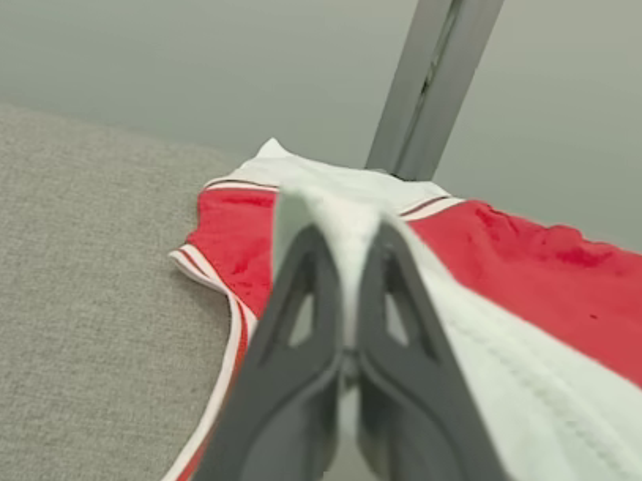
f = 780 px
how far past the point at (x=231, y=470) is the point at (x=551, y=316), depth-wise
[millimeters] ~313 millimeters
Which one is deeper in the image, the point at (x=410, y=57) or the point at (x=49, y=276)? the point at (x=410, y=57)
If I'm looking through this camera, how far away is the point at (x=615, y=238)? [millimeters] ~870 millimeters
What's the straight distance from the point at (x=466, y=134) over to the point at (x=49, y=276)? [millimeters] ~555 millimeters
